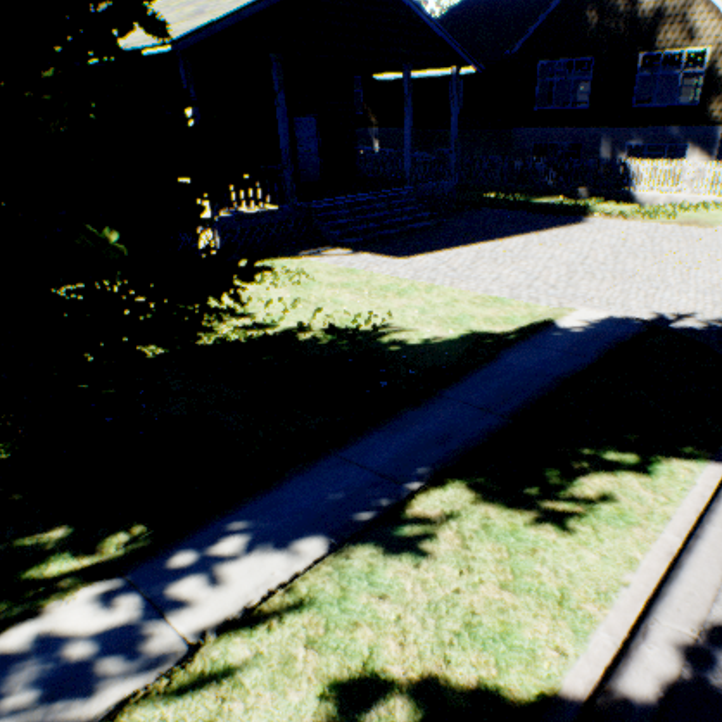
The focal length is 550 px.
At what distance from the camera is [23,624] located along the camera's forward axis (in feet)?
12.6

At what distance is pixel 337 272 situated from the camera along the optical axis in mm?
13383

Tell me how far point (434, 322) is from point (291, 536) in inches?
234

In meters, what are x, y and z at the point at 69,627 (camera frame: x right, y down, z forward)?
(-1.99, 1.84, 3.77)

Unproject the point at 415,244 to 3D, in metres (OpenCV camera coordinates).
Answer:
(1.57, -3.18, 15.94)

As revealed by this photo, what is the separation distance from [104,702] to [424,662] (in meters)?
1.93

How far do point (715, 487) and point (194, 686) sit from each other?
15.1 ft

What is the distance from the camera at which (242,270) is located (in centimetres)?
603

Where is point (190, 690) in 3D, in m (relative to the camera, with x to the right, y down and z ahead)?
(-1.03, 2.00, 3.22)

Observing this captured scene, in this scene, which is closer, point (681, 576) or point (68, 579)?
point (681, 576)

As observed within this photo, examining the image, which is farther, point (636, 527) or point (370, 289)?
point (370, 289)

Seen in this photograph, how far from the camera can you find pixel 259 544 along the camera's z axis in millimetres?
4424

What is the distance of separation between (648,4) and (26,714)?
3108 cm

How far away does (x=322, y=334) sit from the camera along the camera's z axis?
9.42 metres

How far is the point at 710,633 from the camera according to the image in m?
3.39

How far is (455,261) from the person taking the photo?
13817 mm

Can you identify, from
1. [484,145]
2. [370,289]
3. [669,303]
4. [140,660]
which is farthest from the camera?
[484,145]

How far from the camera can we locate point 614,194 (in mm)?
25325

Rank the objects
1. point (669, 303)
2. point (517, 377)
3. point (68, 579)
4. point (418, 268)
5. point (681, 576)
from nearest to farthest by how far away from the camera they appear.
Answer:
point (681, 576) < point (68, 579) < point (517, 377) < point (669, 303) < point (418, 268)

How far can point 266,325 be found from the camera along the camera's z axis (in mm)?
9975

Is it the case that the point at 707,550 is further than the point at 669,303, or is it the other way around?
the point at 669,303

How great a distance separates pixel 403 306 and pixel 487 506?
6.41m

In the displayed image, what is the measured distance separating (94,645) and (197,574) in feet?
2.63
